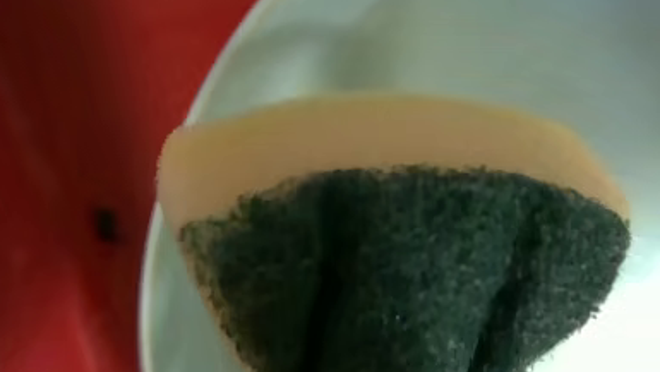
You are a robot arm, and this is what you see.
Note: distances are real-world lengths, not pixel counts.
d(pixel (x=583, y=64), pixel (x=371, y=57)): 1.7in.
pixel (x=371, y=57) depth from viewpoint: 3.9in.
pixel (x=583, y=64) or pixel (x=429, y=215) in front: Pixel (x=429, y=215).
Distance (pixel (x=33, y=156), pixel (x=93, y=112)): 0.5in.
